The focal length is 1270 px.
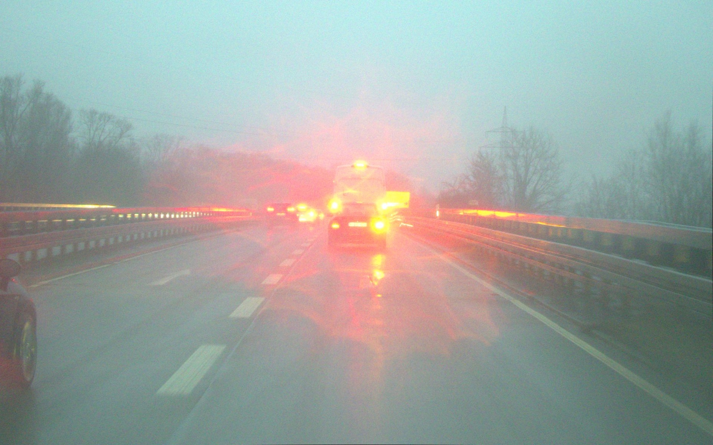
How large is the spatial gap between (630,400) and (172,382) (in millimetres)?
3607

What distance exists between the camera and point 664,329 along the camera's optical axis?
1357 centimetres

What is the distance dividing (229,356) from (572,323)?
4.98 metres

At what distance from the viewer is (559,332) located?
14.6 metres

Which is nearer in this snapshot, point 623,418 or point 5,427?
point 5,427

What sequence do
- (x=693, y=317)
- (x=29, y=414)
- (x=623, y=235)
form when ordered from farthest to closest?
(x=623, y=235)
(x=693, y=317)
(x=29, y=414)

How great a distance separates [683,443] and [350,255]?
27356mm

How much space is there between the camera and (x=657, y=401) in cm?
1002

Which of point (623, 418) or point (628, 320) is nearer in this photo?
point (623, 418)

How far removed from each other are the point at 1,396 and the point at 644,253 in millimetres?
10014

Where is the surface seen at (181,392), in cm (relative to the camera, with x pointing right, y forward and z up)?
(-133, 978, -133)

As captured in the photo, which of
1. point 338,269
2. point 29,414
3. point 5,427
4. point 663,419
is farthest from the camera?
point 338,269

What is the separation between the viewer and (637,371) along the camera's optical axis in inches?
446

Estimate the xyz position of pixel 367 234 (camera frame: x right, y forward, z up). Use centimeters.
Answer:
(36, 3539, -45)

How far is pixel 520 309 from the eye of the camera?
1758 cm

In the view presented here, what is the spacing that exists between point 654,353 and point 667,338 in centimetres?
73

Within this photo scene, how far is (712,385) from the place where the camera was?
1029 centimetres

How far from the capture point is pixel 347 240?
1396 inches

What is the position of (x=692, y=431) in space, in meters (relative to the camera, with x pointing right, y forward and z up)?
(2.33, 8.77, -1.47)

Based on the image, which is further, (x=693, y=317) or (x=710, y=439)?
(x=693, y=317)

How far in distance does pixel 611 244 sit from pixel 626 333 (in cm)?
436

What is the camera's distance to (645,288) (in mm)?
13417

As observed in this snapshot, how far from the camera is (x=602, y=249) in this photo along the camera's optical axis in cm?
1906
